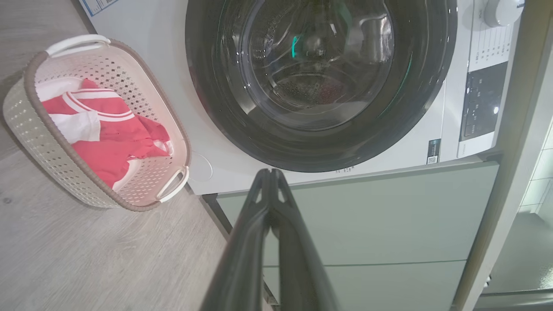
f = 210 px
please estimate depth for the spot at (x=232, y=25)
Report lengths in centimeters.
42.1 cm.

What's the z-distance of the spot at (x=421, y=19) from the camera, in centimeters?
35.0 cm.

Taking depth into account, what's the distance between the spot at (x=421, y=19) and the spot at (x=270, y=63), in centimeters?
30.1 cm.

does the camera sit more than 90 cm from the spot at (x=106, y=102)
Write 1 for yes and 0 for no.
0

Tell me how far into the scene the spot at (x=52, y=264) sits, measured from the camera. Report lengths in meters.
0.364 m.

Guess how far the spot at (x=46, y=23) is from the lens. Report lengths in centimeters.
40.8 cm.

